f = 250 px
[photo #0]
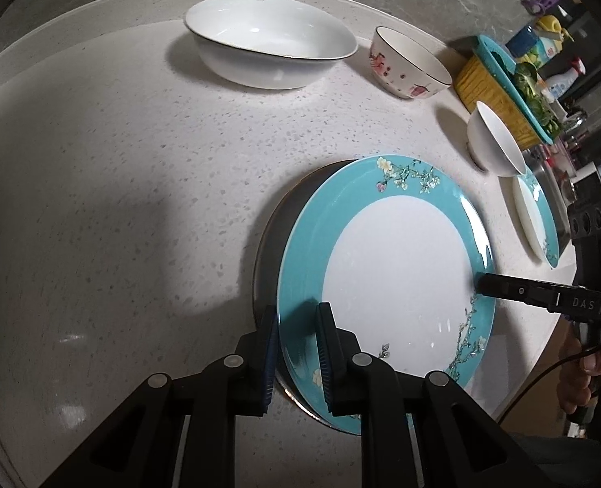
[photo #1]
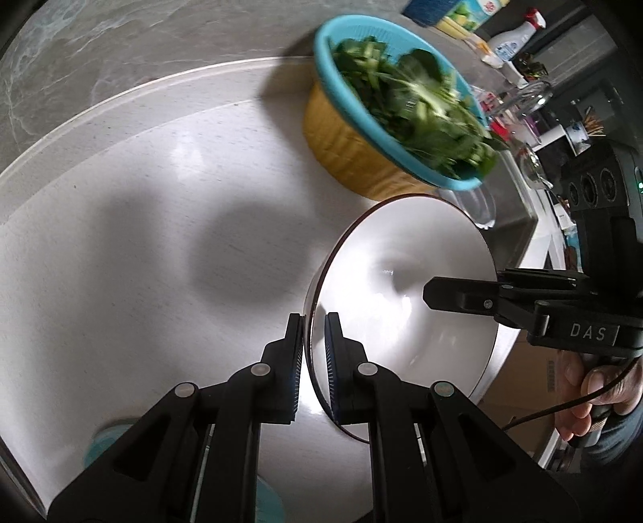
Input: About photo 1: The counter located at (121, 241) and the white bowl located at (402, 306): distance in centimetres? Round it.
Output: 25
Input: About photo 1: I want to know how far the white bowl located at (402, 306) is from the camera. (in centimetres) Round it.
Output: 15
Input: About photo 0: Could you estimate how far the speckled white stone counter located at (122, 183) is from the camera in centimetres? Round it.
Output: 13
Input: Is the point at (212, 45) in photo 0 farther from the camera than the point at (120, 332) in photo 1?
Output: No.
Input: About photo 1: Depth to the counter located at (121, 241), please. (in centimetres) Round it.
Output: 18
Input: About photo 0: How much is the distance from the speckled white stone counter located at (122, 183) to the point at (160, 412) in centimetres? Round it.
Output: 14
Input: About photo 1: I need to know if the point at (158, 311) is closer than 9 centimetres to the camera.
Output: No.
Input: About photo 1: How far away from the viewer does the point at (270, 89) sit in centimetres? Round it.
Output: 28
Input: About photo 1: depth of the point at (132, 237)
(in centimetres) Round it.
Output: 19
